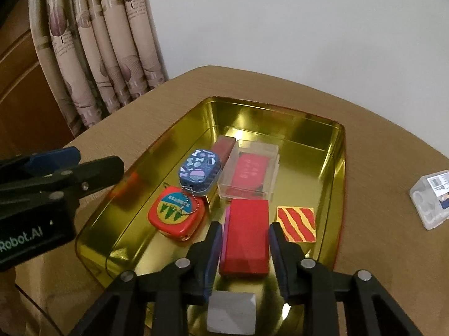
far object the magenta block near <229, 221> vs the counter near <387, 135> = the counter
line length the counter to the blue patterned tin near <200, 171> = 11.3 inches
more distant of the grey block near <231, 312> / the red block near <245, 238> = the red block
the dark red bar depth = 8.3 inches
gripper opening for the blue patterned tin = 1.4 inches
